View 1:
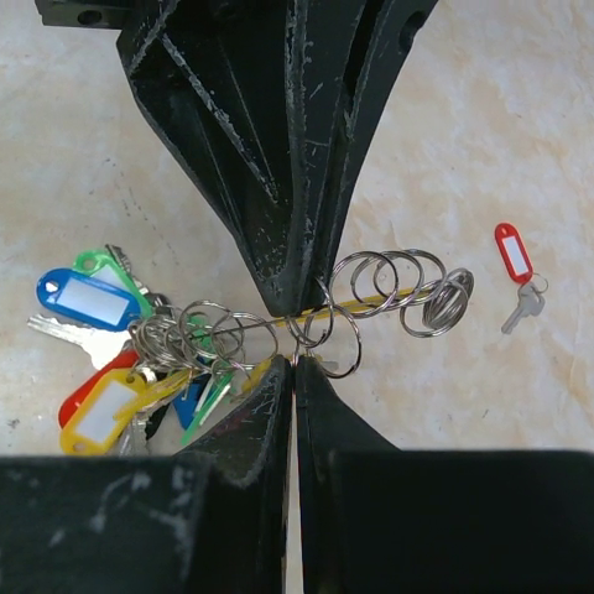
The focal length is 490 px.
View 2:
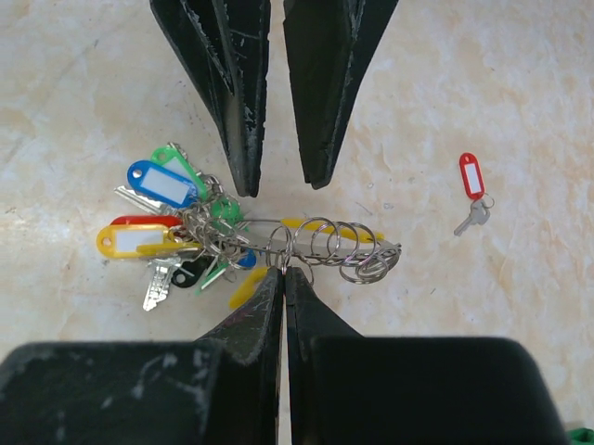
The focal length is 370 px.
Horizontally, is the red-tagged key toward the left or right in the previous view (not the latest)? right
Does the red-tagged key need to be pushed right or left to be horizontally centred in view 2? left
